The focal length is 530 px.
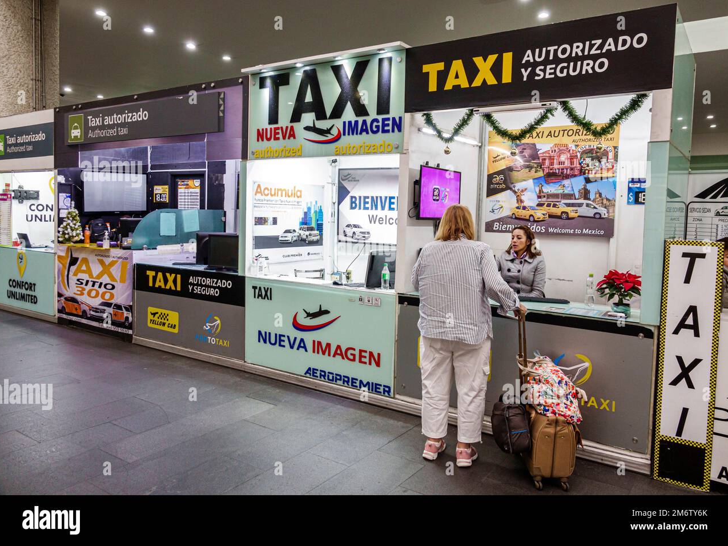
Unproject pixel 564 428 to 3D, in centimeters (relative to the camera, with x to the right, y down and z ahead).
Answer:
(108, 83, 288)

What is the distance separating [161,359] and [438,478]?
11.1ft

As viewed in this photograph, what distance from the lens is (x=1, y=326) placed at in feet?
21.7

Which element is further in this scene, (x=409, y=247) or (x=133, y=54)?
(x=133, y=54)

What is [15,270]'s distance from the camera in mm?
7449

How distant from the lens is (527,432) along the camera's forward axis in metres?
2.92

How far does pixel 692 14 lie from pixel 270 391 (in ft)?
19.2

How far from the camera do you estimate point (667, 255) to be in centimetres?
304

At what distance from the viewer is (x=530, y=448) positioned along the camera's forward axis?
2.94 metres

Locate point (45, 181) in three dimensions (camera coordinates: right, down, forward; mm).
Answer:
(-4264, -1221, 7179)

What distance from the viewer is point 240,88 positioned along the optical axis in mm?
4932

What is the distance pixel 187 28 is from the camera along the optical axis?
7.54 meters

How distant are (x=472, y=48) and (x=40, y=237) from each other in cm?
651

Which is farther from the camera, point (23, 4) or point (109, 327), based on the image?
point (23, 4)

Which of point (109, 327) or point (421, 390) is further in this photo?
point (109, 327)

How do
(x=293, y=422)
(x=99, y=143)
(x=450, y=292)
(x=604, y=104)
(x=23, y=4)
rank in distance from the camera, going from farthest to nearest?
(x=23, y=4), (x=99, y=143), (x=604, y=104), (x=293, y=422), (x=450, y=292)

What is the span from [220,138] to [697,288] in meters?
4.11

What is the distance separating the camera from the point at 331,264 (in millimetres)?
5696

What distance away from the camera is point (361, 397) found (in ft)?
14.0

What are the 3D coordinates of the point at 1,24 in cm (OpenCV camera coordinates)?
(-498, -341, 736)

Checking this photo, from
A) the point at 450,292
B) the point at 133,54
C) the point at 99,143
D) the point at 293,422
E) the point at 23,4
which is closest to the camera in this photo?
the point at 450,292

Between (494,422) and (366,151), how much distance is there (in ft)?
7.47
